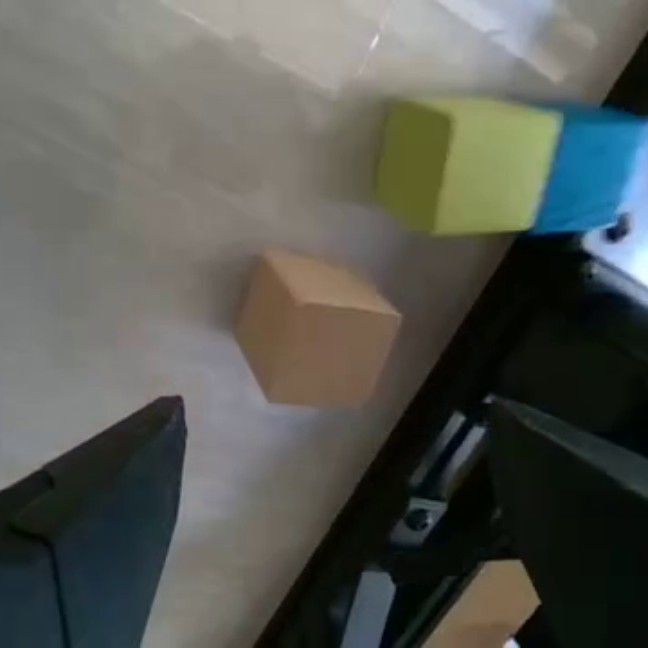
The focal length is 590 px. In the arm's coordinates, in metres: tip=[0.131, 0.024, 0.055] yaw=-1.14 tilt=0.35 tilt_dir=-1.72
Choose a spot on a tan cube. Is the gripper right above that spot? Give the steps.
Tan cube: pixel (315, 332)
Going straight down, the gripper lands at: (281, 315)
Gap right in the picture ≈ 0.007 m
Gap up in the picture ≈ -0.003 m
Picture right, in the arm's axes = (cos(yaw), sin(yaw)) = (cos(-1.14), sin(-1.14)) = (0.418, -0.909)
Picture up, in the arm's axes = (-sin(yaw), cos(yaw)) = (0.909, 0.418)
Move = gap right * picture right + gap up * picture up = 0.007 * (0.418, -0.909) + (-0.003) * (0.909, 0.418) = (0.000, -0.008) m
Target = tip + move = (0.131, 0.024) + (0.000, -0.008) = (0.131, 0.016) m
Length of the move = sqrt(0.000^2 + (-0.008)^2) = 0.008 m
Lined up (within 0.02 m)? 0.008 < 0.02, so yes
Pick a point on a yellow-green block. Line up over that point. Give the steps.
Yellow-green block: pixel (467, 146)
Going straight down, the gripper lands at: (281, 315)
Gap right in the picture ≈ 0.043 m
Gap up in the picture ≈ 0.039 m
Picture right, in the arm's axes = (cos(yaw), sin(yaw)) = (cos(-1.14), sin(-1.14)) = (0.418, -0.909)
Picture up, in the arm's axes = (-sin(yaw), cos(yaw)) = (0.909, 0.418)
Move = gap right * picture right + gap up * picture up = 0.043 * (0.418, -0.909) + 0.039 * (0.909, 0.418) = (0.053, -0.023) m
Target = tip + move = (0.131, 0.024) + (0.053, -0.023) = (0.184, 0.001) m
Length of the move = sqrt(0.053^2 + (-0.023)^2) = 0.058 m
Lined up before moving (within 0.02 m)? 0.058 >= 0.02, so no
